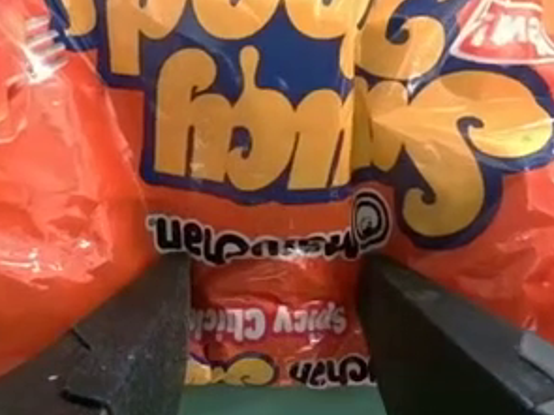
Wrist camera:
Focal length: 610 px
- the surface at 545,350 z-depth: 76mm.
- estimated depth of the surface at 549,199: 96mm.
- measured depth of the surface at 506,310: 98mm.
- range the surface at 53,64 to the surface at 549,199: 78mm.
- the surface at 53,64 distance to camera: 90mm.
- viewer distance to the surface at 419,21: 94mm.
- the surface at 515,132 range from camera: 96mm.
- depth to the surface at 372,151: 98mm.
